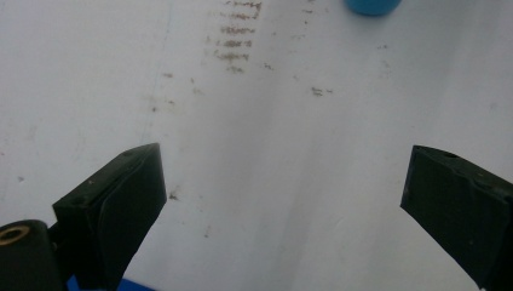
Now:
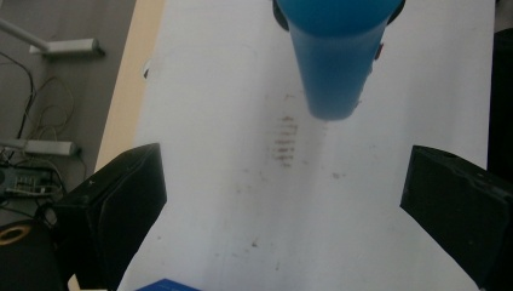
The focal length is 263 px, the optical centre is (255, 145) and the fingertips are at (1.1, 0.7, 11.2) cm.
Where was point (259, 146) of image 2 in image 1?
[194, 35]
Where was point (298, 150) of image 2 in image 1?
[258, 47]
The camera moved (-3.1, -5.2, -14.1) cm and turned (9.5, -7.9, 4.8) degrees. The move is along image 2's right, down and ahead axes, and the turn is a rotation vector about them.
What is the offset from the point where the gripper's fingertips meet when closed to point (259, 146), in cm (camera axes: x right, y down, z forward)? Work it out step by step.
Match in image 1: (194, 35)
Lens distortion: small
Corrected for the turn = (194, 35) rotated by (-9.5, 7.9, -4.8) degrees = (227, 89)
Parallax in y = 89 - 146 = -57 px
Pixels from centre = 89 - 145 = -56 px
Depth = (focal length * move down - pixels from centre * move ahead) / parallax = (263 * (-5.2) - (-56) * (-14.1)) / (-57) = (-1367.6 - 789.6) / (-57) = -2157.2 / (-57) = 37.8 cm
Right of the camera = (x - centre x) * depth / focal length = (259 - 255) * 37.8 / 263 = 0.6 cm
Down from the camera = (y - centre y) * depth / focal length = (146 - 145) * 37.8 / 263 = 0.1 cm
Offset = (right, down, depth) - fingertips = (0.6, 0.1, 37.8) - (1.1, 0.7, 11.2) = (-0.5, -0.6, 26.6) cm
Would closing now pinch that exact spot? no
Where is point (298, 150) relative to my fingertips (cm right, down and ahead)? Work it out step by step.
Match in image 1: (258, 47)
Lens distortion: small
Corrected for the turn = (258, 47) rotated by (-9.5, 7.9, -4.8) degrees = (287, 92)
Parallax in y = 92 - 150 = -58 px
Pixels from centre = 92 - 145 = -53 px
Depth = (focal length * move down - pixels from centre * move ahead) / parallax = (263 * (-5.2) - (-53) * (-14.1)) / (-58) = (-1367.6 - 747.3) / (-58) = -2114.9 / (-58) = 36.5 cm
Right of the camera = (x - centre x) * depth / focal length = (298 - 255) * 36.5 / 263 = 6.0 cm
Down from the camera = (y - centre y) * depth / focal length = (150 - 145) * 36.5 / 263 = 0.7 cm
Offset = (right, down, depth) - fingertips = (6.0, 0.7, 36.5) - (1.1, 0.7, 11.2) = (4.9, 0.0, 25.3) cm
Would closing now pinch that exact spot? no
